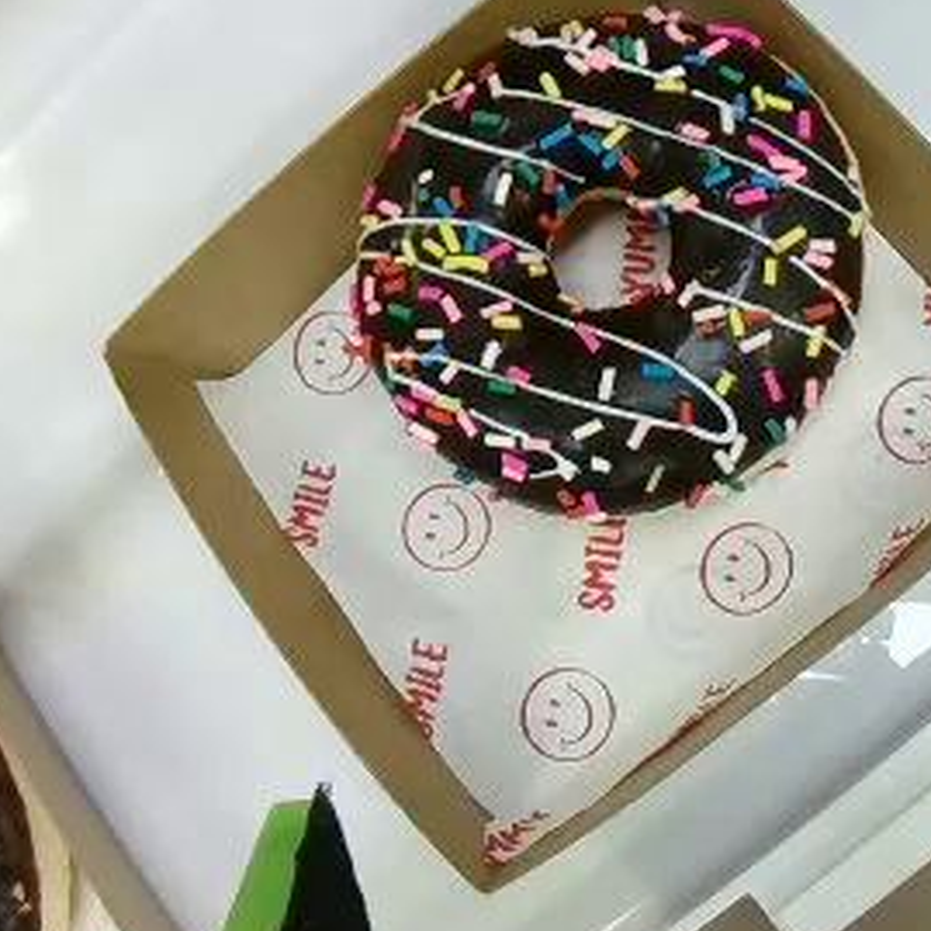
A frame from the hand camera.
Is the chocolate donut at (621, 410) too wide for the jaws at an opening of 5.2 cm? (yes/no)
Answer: Yes
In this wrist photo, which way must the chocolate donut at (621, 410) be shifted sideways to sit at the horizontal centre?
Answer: Left
